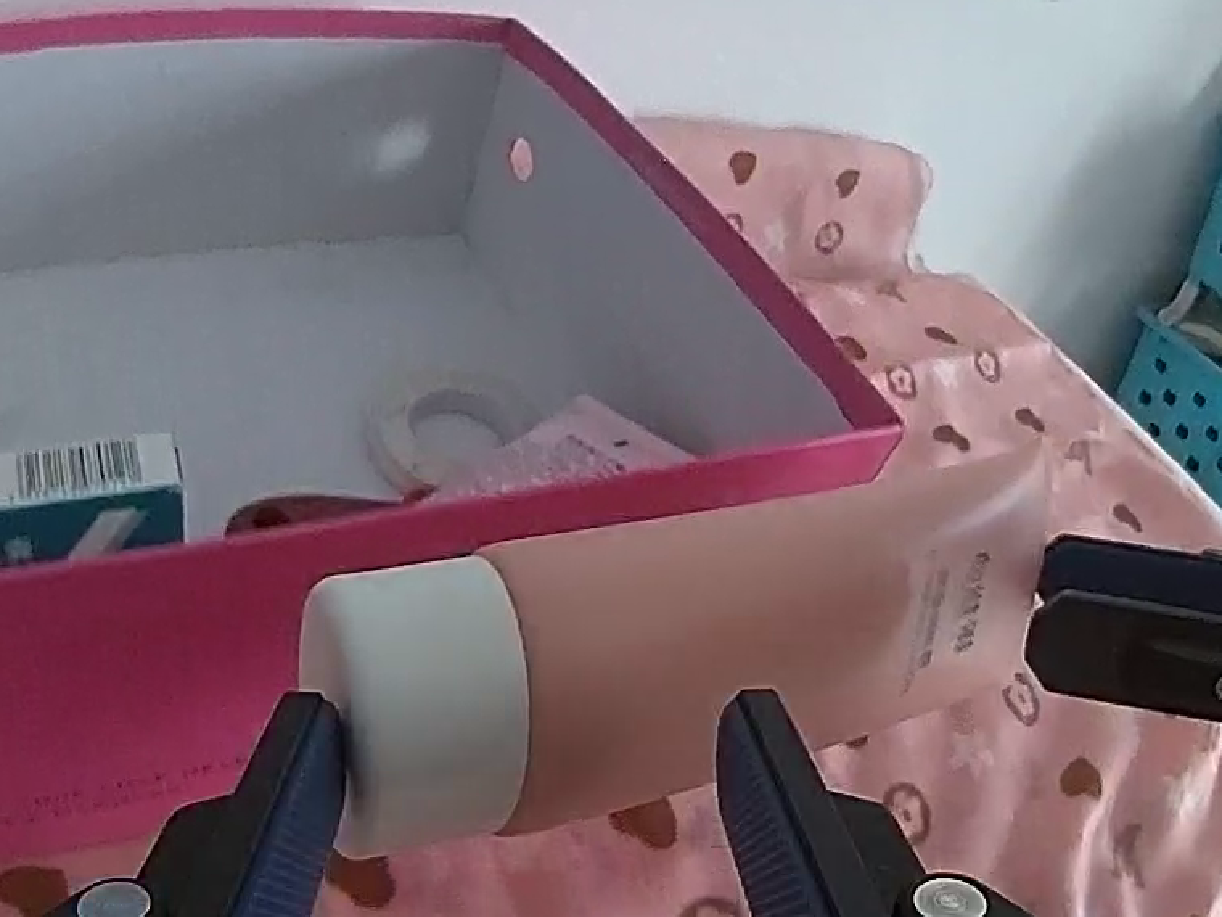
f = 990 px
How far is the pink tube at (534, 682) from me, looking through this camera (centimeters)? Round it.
12 cm
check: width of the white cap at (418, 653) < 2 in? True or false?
true
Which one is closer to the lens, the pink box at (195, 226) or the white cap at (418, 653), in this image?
the white cap
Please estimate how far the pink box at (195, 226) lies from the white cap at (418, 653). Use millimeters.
307 mm
